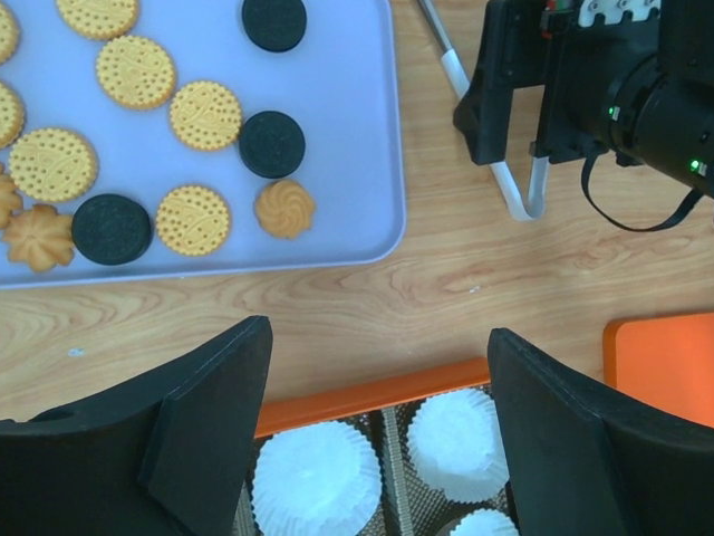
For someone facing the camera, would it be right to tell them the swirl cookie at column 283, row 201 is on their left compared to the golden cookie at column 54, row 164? yes
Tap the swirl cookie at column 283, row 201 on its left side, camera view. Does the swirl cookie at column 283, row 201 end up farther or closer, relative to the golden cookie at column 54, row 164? farther
